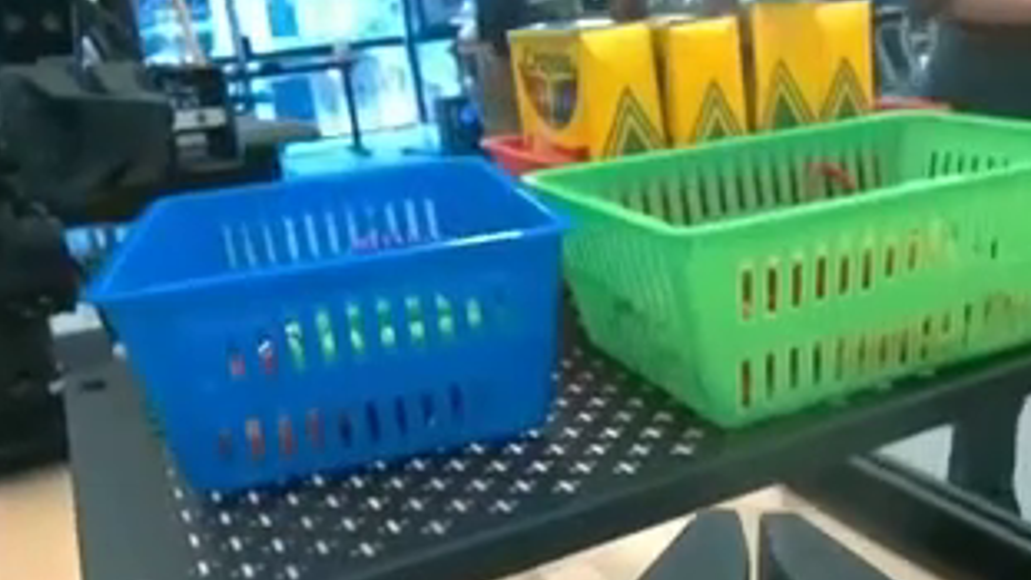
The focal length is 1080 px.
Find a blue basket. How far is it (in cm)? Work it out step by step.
Position in the image: (326, 306)
Edges: (127, 356), (559, 284)
Size in the image = sqrt((559 - 127)^2 + (356 - 284)^2) = 438 px
Physical size ≈ 10.0 cm
Depth = focal length * physical size / size in the image = 1080 * 10.0 / 438 = 24.7 cm
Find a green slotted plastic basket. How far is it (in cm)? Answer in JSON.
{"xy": [807, 263], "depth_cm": 25.7}
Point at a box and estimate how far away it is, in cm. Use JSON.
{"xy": [585, 61], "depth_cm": 35.9}
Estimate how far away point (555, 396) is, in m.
0.315
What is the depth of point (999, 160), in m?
0.376
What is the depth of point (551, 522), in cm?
24.2
